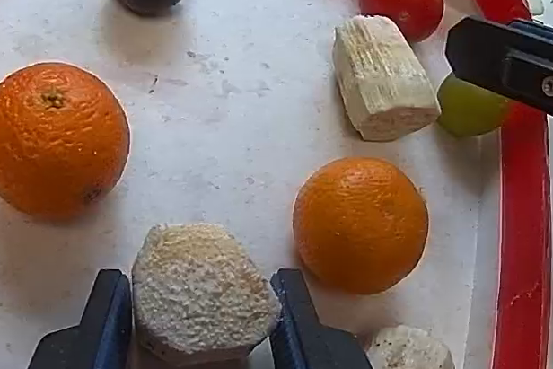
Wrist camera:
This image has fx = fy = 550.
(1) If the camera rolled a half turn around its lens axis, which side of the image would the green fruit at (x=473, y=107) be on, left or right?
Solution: Left.
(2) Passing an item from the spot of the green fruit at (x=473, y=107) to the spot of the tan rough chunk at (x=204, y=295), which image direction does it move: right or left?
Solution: Left.
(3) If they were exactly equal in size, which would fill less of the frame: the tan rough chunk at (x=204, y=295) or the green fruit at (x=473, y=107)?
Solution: The green fruit.
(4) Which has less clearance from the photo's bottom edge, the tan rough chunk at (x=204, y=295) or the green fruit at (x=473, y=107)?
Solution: The tan rough chunk.
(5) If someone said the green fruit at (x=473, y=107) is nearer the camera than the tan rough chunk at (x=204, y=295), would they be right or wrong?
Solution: Wrong.
